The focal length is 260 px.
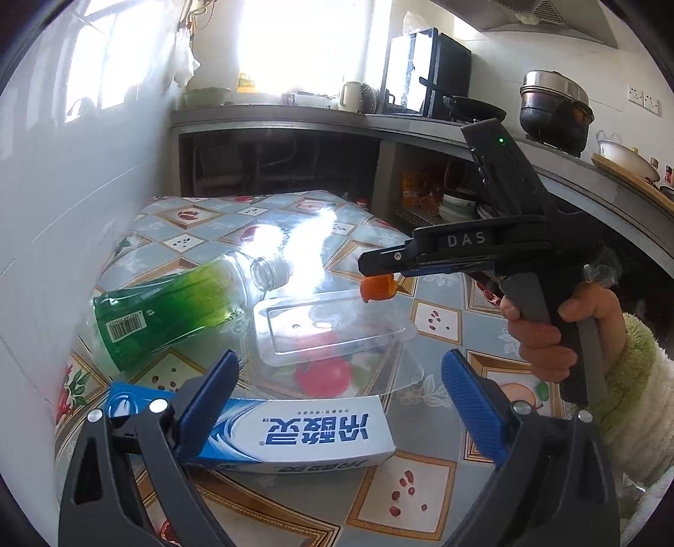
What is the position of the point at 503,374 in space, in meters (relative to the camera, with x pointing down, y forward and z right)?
(0.099, 0.226, 0.181)

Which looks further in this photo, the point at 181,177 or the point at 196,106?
the point at 181,177

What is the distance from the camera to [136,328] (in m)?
0.157

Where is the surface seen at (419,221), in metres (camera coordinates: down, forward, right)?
(-0.263, 1.044, 0.352)

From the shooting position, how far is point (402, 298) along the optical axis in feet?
1.087

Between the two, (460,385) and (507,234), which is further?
(507,234)

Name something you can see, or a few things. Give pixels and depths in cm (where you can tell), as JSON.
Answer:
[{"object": "fruit-patterned tablecloth", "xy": [421, 484], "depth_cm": 13.6}, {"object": "clear plastic tray", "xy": [337, 333]}, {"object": "green bottle", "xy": [169, 312], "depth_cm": 18.3}, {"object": "toothpaste box", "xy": [295, 438], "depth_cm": 13.3}]

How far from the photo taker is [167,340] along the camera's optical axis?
186 mm

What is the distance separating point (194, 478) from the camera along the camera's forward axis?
0.386 feet

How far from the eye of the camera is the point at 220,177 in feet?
4.616

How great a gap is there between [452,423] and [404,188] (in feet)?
3.719

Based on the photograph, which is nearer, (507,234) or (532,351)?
(507,234)

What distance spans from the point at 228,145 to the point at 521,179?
1.646 meters

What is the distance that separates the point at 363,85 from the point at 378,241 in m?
1.521

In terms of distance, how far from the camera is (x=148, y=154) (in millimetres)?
559

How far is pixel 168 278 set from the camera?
7.79 inches

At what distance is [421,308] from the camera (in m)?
0.316

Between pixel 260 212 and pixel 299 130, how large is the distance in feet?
2.833
